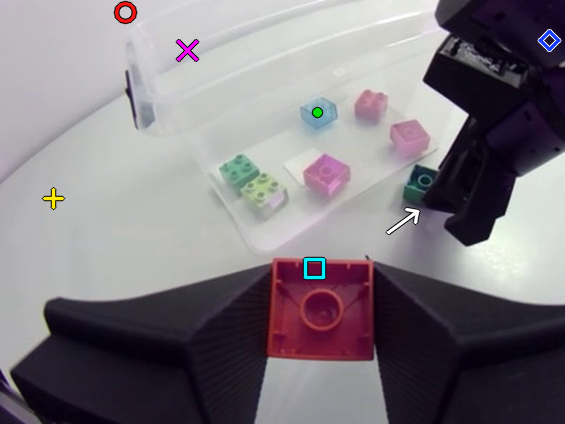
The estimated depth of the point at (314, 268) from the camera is 0.10m.
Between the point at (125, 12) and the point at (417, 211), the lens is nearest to the point at (417, 211).
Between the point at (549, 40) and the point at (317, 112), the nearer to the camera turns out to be the point at (549, 40).
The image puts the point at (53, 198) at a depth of 0.39m.
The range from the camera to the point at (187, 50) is 0.25m.
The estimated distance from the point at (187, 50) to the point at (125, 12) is 0.33m.
